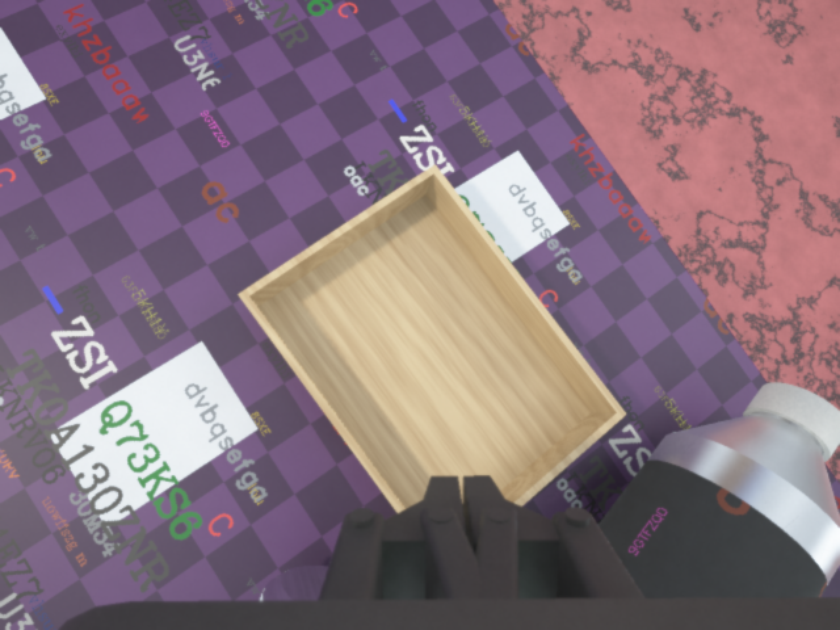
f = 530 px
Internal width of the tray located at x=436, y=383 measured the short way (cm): 8.4
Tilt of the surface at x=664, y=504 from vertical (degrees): 24
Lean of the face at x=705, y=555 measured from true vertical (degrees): 55
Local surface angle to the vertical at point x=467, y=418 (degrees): 90
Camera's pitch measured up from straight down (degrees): 13
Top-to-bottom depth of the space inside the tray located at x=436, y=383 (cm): 2.1
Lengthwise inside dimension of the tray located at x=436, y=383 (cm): 11.6
